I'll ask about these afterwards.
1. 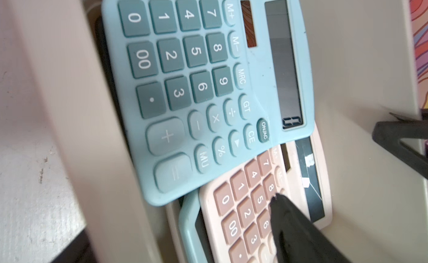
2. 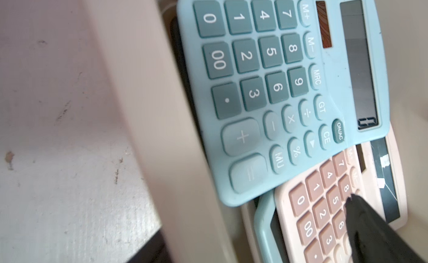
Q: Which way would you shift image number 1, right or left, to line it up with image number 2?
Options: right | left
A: right
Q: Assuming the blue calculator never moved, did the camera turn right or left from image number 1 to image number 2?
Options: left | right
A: left
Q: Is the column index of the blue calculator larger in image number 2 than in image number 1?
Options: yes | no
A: yes
